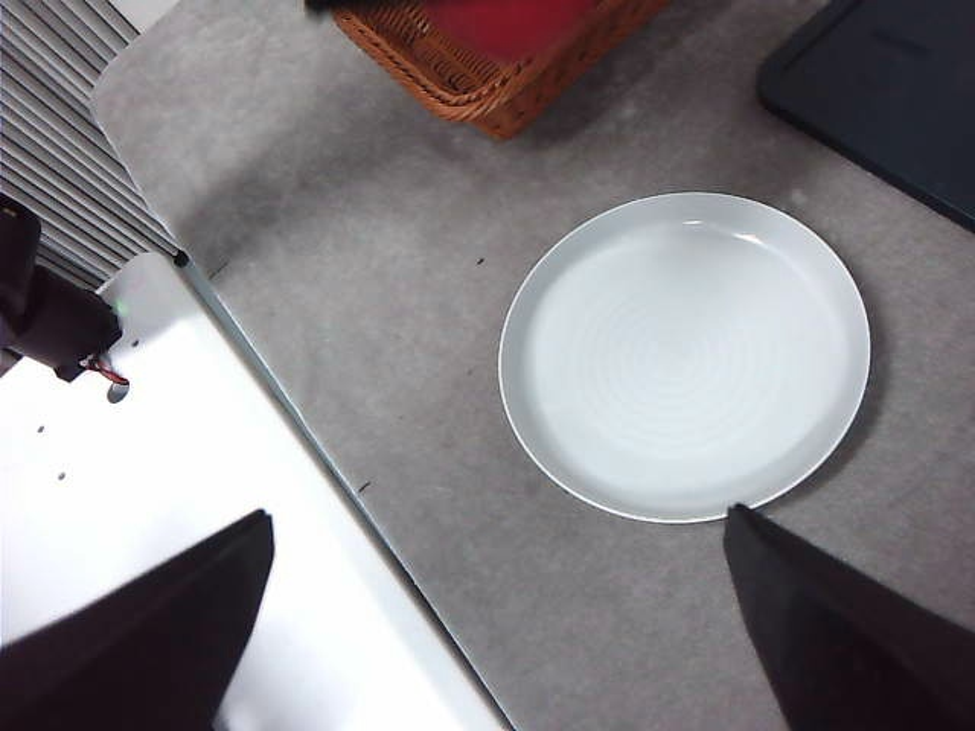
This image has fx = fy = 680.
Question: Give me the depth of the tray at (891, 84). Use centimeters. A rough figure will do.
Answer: about 39 cm

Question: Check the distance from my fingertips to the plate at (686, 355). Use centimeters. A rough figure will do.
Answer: about 27 cm

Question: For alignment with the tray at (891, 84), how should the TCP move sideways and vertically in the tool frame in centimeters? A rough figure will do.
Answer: right by 22 cm, then up by 8 cm

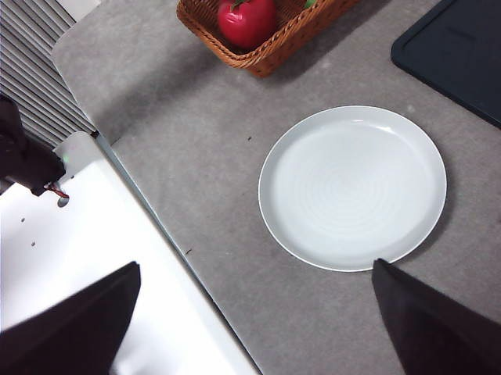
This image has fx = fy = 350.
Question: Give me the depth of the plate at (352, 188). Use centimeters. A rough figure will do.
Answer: about 37 cm

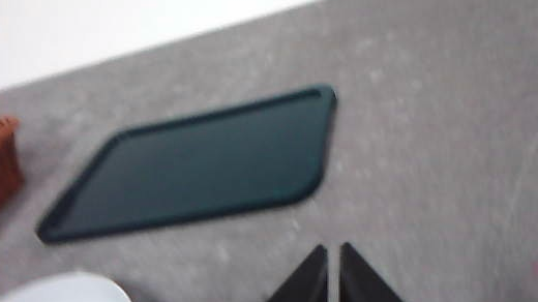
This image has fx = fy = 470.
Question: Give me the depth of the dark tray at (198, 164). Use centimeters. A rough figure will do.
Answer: about 43 cm

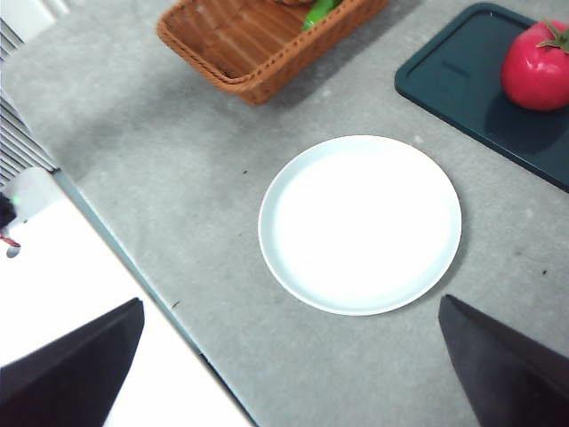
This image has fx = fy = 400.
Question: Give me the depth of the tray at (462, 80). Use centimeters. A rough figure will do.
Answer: about 44 cm

